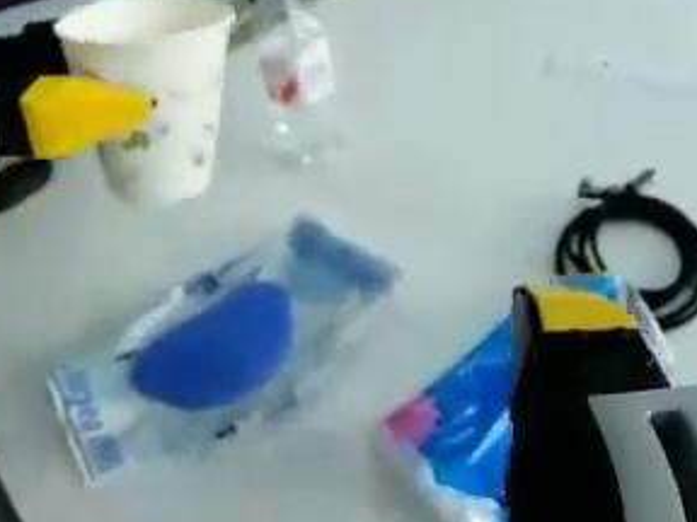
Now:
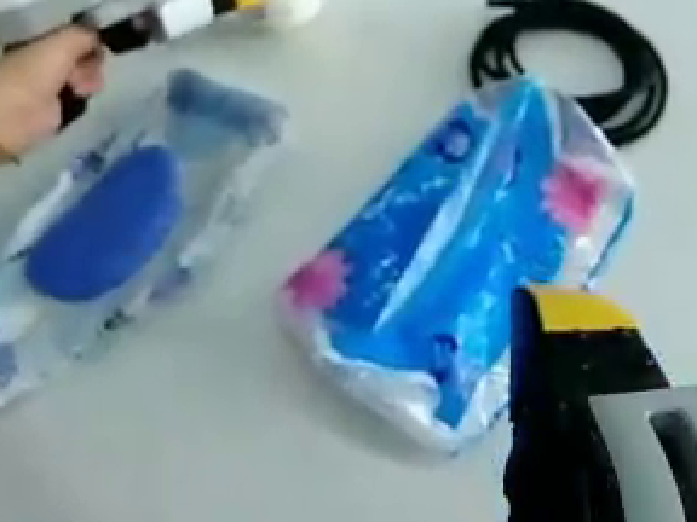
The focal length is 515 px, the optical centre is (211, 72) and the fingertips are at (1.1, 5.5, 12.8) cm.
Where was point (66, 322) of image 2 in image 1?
[172, 426]
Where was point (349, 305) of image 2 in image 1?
[439, 444]
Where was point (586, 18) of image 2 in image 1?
[658, 214]
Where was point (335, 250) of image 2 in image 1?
[429, 396]
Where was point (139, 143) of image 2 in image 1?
[256, 276]
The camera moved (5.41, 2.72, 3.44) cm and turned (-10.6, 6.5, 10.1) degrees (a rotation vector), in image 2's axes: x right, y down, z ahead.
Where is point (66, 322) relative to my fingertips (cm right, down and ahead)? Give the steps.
Same point in image 1: (172, 426)
Lens distortion: too large to triangulate
Depth by eye: about 22.6 cm
Right of the camera: about -7.2 cm
Down from the camera: about 12.4 cm
From the fingertips = (right, down, depth) - fingertips = (-7.2, 12.4, 22.6) - (1.1, 5.5, 12.8) = (-8.3, 6.9, 9.8) cm
Between the fingers? no
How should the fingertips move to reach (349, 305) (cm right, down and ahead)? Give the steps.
Same point in image 1: (439, 444)
Lens distortion: too large to triangulate
Depth by eye: about 16.5 cm
Right of the camera: about 4.9 cm
Down from the camera: about 8.3 cm
From the fingertips = (right, down, depth) - fingertips = (4.9, 8.3, 16.5) - (1.1, 5.5, 12.8) = (3.8, 2.8, 3.7) cm
Between the fingers? no
